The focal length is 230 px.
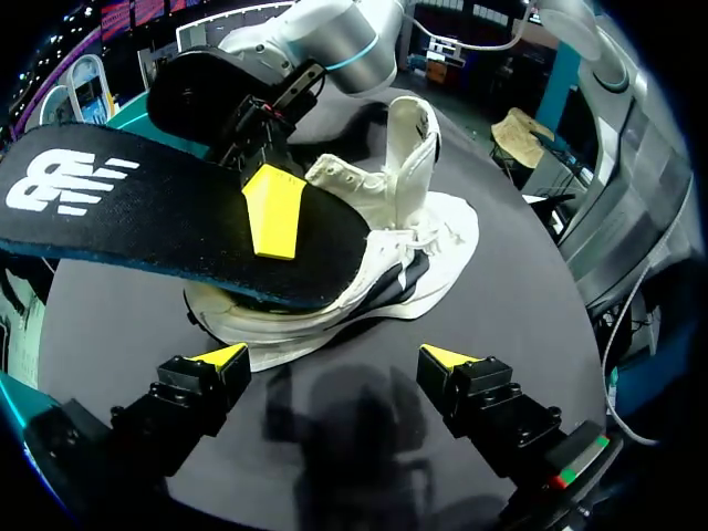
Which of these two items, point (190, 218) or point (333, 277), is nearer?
point (190, 218)

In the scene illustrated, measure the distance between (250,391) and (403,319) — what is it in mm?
152

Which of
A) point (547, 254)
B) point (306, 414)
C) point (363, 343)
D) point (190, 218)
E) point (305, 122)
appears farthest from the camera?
point (305, 122)

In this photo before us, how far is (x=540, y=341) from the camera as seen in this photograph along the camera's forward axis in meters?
0.200

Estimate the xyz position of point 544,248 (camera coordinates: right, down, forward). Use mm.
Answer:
(333, -28, 287)

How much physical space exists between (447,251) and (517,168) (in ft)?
7.315

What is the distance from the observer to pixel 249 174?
0.322 feet

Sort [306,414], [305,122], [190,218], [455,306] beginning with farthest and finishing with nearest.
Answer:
[305,122] → [455,306] → [306,414] → [190,218]

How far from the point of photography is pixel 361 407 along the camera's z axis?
6.53 inches

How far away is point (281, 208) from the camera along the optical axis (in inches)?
3.92

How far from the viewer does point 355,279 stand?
139mm

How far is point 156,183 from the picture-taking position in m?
0.062

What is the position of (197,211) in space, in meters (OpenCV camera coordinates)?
(-0.058, -0.021, 0.076)

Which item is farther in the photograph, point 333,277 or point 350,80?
point 350,80

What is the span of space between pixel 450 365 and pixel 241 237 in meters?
0.099

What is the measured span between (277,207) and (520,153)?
2275 mm

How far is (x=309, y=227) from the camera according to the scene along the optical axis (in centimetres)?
12.4

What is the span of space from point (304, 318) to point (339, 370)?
0.081 meters

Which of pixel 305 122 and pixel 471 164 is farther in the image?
pixel 305 122

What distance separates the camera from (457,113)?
2.601m

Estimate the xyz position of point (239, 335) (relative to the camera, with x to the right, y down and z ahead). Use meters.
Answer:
(-0.065, 0.043, 0.128)

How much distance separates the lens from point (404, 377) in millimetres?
182

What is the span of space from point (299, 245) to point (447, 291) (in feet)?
0.589
